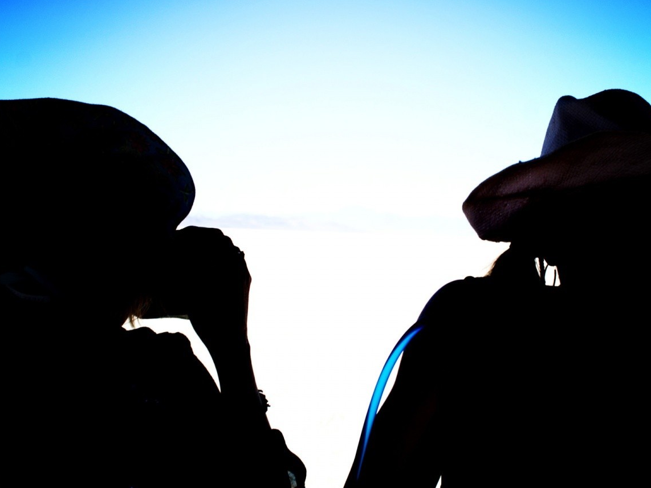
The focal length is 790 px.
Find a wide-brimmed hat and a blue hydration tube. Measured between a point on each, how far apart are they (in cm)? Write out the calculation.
Wide-brimmed hat: pixel (610, 162), depth ~ 104.9 cm
Blue hydration tube: pixel (381, 391), depth ~ 103.7 cm
Gap across the image ~ 43.1 cm
Depth gap = 104.9 - 103.7 = 1.2 cm
Straight-line distance = sqrt(gap across the image**2 + depth gap**2) = sqrt(43.1**2 + 1.2**2) = 43.1 cm
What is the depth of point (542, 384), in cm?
100.1
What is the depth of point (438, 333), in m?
1.04
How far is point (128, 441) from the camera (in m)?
0.94
